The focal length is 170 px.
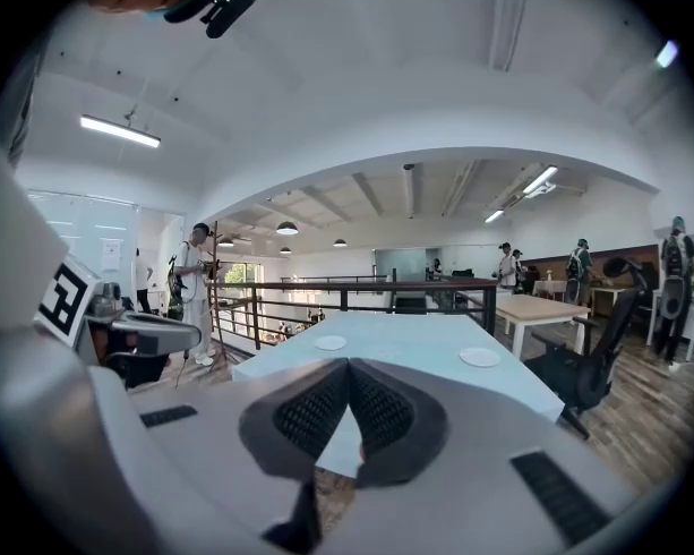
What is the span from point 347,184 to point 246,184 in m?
3.242

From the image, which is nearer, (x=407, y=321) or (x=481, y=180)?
(x=407, y=321)

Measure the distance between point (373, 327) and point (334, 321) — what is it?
0.289 meters

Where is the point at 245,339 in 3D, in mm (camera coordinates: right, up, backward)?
(-1547, -946, -2314)

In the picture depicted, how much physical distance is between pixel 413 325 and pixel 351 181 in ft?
15.164

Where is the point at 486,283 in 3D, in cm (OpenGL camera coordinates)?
(108.7, -5.5, -112.2)

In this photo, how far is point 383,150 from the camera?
1.325 meters

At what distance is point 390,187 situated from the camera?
4805 millimetres

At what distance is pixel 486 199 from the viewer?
14.233 feet

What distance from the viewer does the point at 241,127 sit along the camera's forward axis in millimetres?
2069

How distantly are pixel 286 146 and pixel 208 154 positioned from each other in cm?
245.7

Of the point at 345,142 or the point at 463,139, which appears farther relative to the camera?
the point at 345,142

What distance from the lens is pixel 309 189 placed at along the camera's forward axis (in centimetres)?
463.4

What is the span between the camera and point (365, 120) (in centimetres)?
138.1

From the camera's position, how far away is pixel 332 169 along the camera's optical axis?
5.052 ft

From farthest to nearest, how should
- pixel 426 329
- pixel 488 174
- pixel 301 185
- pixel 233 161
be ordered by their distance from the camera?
pixel 488 174, pixel 233 161, pixel 301 185, pixel 426 329

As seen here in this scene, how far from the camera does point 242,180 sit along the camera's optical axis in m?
2.055

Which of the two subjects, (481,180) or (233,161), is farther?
(481,180)

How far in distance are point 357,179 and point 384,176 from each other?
76.2 cm

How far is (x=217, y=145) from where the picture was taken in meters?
2.351

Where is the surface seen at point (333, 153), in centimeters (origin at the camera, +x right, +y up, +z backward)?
(-14.1, 126.4, -151.0)

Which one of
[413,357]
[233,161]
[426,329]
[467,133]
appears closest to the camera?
[413,357]

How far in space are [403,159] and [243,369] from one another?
1.866 m
